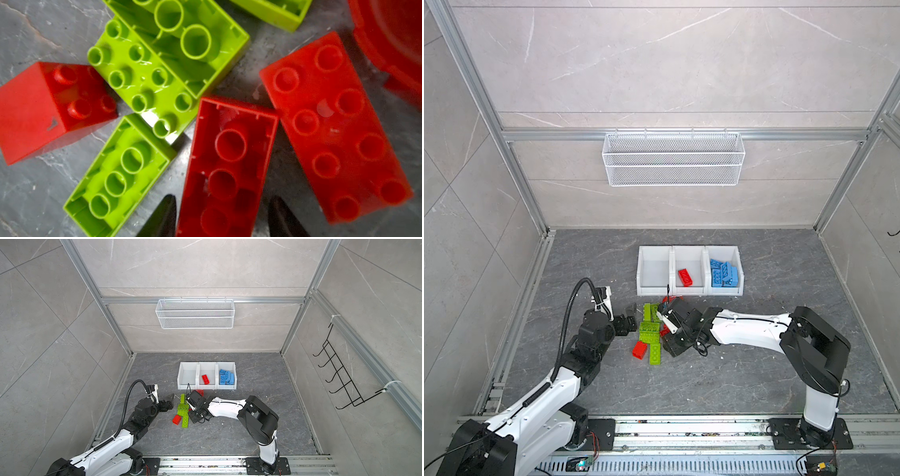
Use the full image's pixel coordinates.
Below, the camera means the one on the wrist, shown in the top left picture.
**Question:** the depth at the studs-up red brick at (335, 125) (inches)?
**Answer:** 2.9

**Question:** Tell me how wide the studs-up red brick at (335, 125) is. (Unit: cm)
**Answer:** 3.1

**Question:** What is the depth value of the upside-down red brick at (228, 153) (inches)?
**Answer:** 3.2

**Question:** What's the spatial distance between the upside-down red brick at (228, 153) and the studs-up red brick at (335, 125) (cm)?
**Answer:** 4.2

